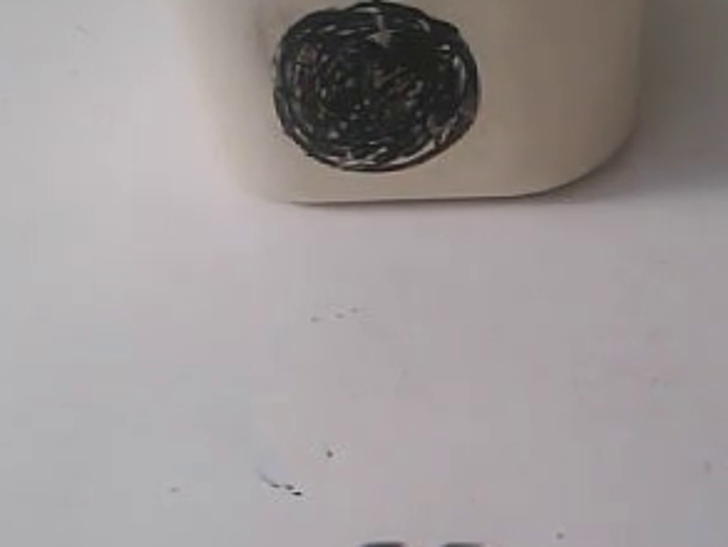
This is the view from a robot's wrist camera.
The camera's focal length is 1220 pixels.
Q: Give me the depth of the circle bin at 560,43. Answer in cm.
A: It's 38.2 centimeters away.
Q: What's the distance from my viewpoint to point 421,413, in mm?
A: It's about 347 millimeters away.
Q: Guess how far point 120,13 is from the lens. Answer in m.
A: Roughly 0.591 meters.
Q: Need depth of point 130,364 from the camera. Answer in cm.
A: I'd estimate 38.3 centimeters.
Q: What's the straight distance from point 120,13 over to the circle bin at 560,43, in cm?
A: The distance is about 27.8 centimeters.
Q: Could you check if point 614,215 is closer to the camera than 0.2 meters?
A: No
